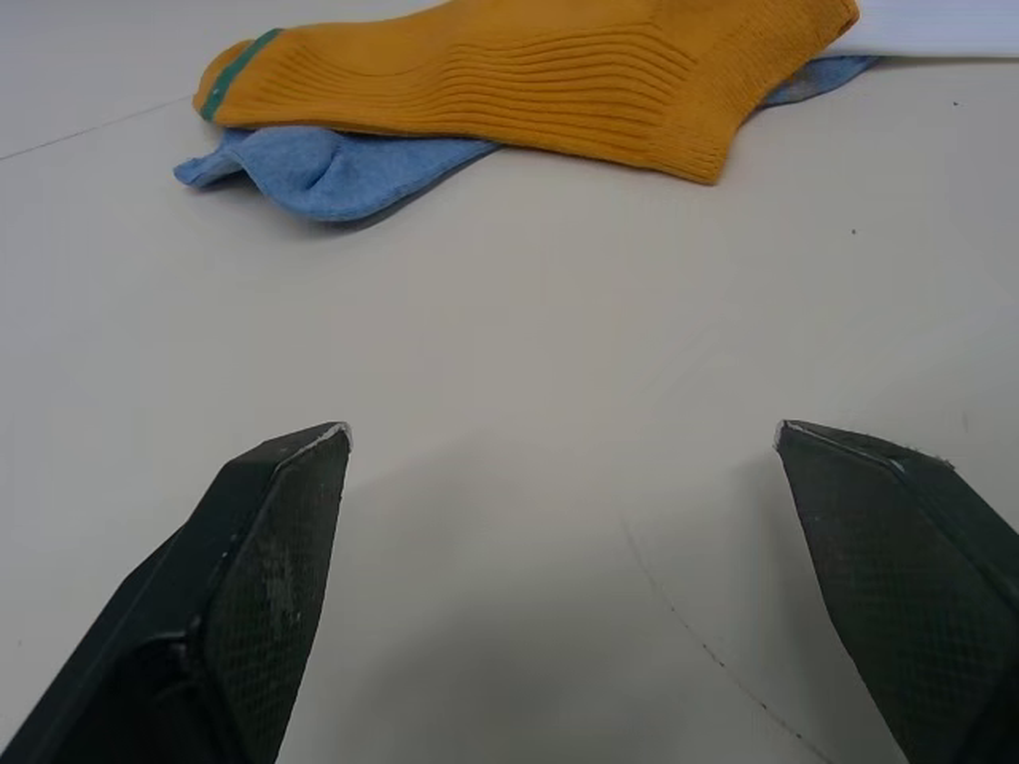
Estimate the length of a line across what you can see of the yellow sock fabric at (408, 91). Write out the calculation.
Real size ≈ 18.9 cm
Edge pixels: (198, 91), (769, 91)
Size in the image = 769 − 198 = 571 px
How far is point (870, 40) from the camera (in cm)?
18.4
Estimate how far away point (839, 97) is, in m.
0.18
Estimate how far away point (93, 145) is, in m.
0.24
